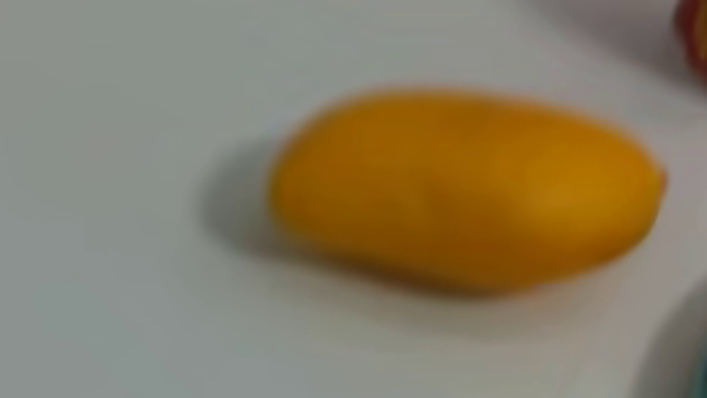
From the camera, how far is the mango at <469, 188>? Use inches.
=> ~17.1 in
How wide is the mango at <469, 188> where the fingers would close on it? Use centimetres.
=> ~6.3 cm
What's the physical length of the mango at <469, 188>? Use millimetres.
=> ~121 mm
